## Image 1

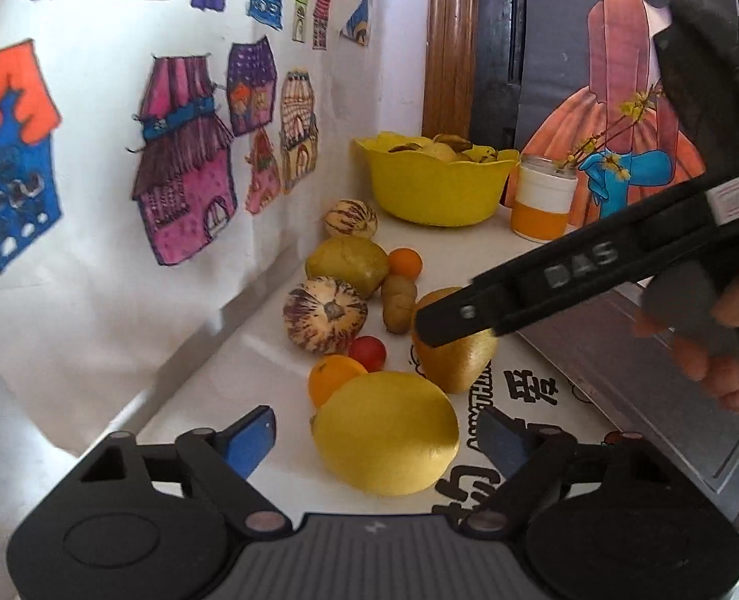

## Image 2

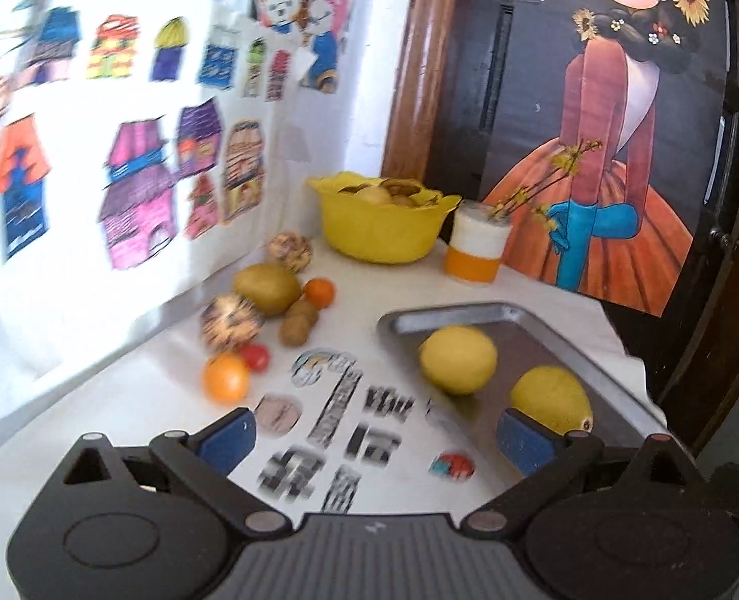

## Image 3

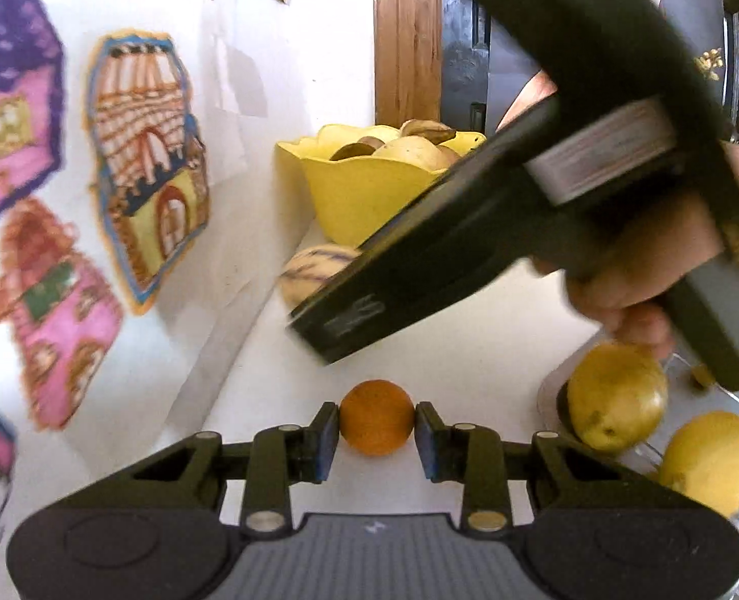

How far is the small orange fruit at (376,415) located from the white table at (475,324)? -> 13.7cm
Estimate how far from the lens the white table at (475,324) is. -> 24.7cm
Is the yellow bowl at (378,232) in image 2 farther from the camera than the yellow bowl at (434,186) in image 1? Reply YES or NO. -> YES
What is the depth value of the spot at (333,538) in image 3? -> 5.4cm
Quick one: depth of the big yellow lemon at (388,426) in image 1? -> 14.1cm
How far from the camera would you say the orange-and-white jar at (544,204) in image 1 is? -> 43.4cm
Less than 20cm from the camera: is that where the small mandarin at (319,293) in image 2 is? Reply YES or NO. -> NO
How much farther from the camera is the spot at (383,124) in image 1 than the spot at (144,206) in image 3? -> 45.2cm
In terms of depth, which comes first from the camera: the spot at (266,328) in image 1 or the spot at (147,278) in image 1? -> the spot at (147,278) in image 1
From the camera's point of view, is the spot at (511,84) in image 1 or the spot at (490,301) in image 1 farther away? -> the spot at (511,84) in image 1
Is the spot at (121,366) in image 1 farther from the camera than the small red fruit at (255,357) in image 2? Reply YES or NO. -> NO
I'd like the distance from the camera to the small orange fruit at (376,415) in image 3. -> 13.2cm
